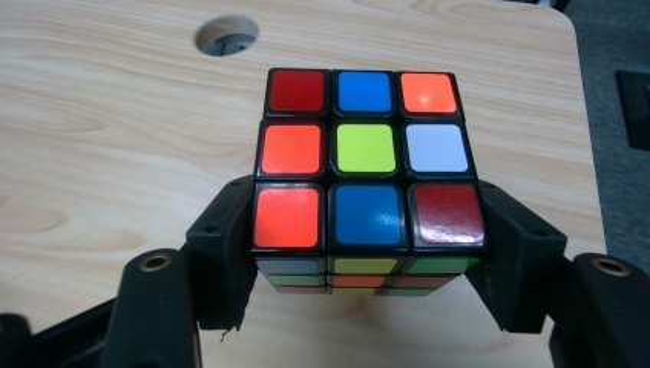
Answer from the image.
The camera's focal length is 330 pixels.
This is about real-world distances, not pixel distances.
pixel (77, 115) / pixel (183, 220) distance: 11.7cm
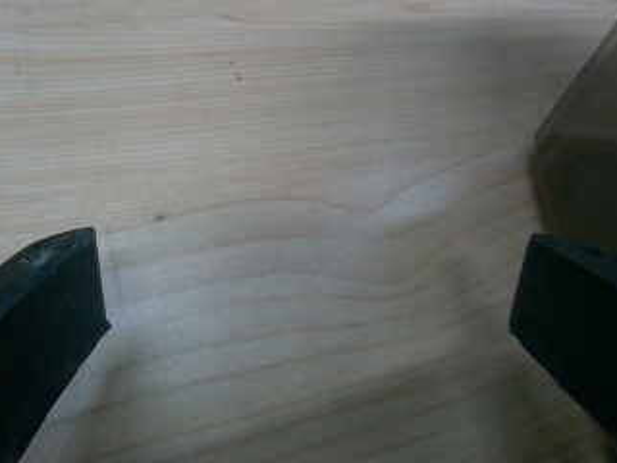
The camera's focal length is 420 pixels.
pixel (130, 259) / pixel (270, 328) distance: 4.4cm
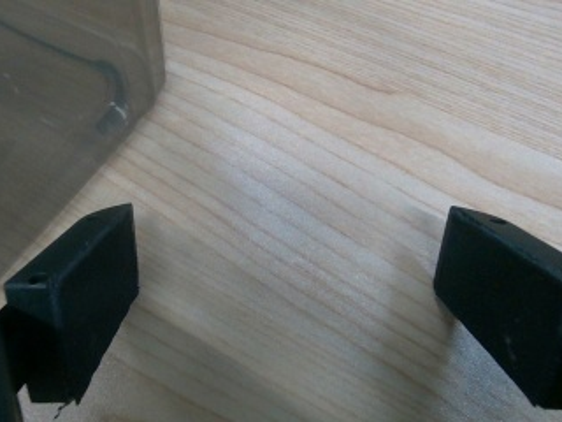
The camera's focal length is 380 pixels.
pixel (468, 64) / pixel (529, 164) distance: 4.5cm
